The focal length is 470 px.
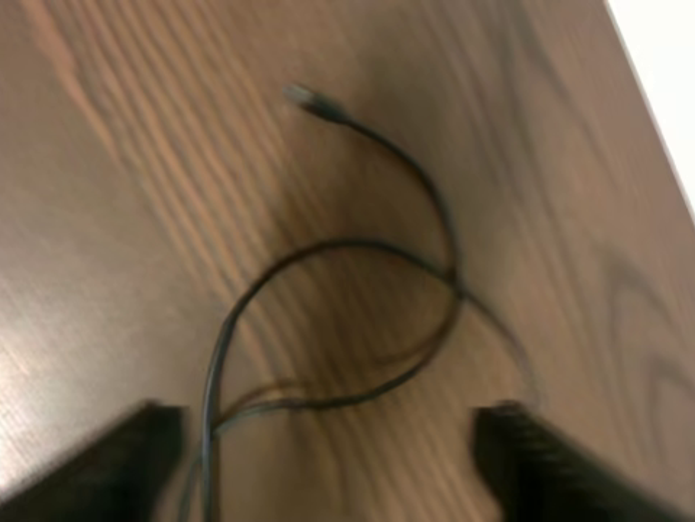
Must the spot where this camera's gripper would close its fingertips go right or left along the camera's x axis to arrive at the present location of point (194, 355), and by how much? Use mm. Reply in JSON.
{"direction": "left", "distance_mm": 73}

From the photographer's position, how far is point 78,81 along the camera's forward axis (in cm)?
21.5

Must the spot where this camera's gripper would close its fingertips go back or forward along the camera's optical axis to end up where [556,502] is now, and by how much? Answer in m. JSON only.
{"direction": "back", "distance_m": 0.028}

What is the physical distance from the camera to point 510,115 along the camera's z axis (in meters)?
0.311

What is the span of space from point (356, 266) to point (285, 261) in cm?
4.2

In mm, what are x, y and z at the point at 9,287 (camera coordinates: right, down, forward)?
(-152, 12, 204)

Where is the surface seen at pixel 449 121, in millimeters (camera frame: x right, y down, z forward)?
(63, -87, 293)

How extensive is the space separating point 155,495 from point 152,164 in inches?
7.05

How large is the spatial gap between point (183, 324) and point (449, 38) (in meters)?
0.232

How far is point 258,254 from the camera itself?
0.247 m

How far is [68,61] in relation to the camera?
21.4 cm

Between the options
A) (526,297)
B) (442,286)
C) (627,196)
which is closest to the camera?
(442,286)

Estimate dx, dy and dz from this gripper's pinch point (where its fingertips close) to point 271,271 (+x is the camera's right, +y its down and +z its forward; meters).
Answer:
(-0.036, -0.028, 0.155)

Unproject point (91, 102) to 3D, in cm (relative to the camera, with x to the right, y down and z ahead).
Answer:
(-12.1, -7.5, 21.7)

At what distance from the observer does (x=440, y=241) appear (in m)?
0.290

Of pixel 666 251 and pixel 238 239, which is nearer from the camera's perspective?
pixel 238 239

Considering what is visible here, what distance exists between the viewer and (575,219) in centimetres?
33.2

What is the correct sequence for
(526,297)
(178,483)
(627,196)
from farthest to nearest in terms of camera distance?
(627,196) → (526,297) → (178,483)

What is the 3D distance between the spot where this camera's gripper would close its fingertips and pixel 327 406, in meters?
0.173

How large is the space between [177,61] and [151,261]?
0.331 feet

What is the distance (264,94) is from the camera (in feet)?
0.817

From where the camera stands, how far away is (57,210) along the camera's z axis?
0.695 ft

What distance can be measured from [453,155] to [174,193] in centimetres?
16.7

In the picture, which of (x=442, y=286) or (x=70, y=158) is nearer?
(x=70, y=158)

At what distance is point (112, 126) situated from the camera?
0.221 m

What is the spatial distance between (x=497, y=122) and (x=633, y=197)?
13.2 centimetres

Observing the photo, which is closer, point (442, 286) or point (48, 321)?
point (48, 321)
